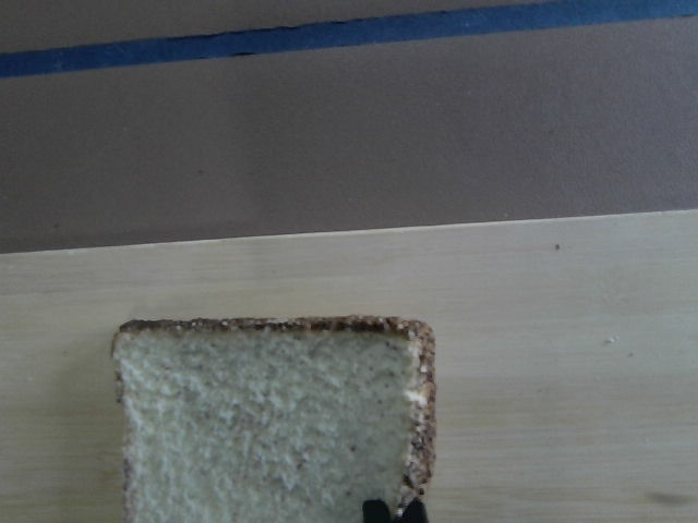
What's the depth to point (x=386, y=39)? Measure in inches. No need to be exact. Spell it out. Eight inches.
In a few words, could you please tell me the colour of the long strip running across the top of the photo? Dark blue
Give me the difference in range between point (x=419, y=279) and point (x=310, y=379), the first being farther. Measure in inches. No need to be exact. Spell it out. Two inches.
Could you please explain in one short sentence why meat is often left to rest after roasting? Resting helps the meat keep its juices when it is cut.
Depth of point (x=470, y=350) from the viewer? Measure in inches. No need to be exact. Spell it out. Seven inches.
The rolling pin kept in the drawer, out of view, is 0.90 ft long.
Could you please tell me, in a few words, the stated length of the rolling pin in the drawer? 0.90 ft
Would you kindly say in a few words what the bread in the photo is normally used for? Making sandwiches or toast
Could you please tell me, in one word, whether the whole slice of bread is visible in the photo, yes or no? No
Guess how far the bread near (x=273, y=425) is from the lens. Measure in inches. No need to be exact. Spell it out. Five inches.
